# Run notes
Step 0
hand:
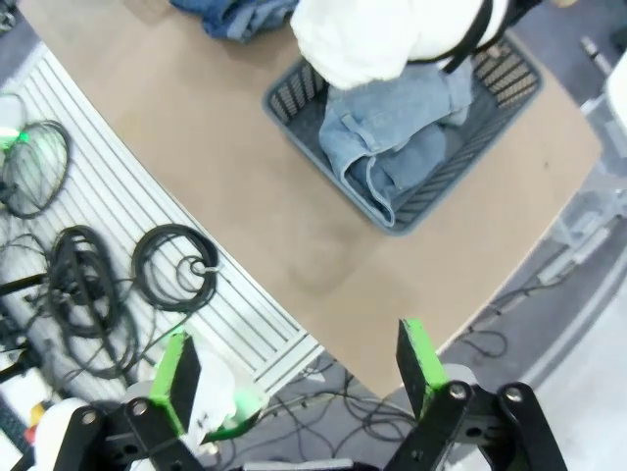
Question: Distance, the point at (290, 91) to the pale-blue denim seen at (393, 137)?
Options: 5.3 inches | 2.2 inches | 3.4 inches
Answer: 5.3 inches

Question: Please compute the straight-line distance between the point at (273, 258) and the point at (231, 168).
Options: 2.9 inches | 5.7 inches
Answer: 5.7 inches

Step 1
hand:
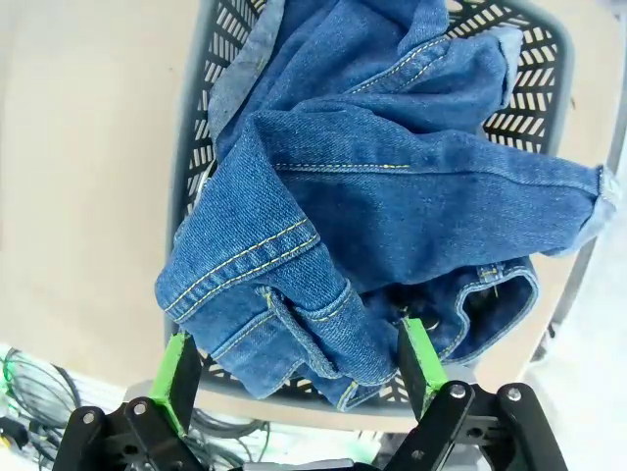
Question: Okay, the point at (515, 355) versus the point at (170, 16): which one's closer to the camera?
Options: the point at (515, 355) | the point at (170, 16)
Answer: the point at (170, 16)

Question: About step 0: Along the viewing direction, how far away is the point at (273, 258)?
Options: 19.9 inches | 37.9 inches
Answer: 19.9 inches

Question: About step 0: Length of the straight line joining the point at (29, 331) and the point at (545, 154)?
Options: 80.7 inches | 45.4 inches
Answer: 45.4 inches

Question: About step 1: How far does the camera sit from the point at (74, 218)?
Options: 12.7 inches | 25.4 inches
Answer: 12.7 inches

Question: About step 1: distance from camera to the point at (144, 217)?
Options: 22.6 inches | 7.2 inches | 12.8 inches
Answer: 12.8 inches

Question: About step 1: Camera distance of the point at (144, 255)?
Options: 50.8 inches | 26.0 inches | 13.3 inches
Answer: 13.3 inches

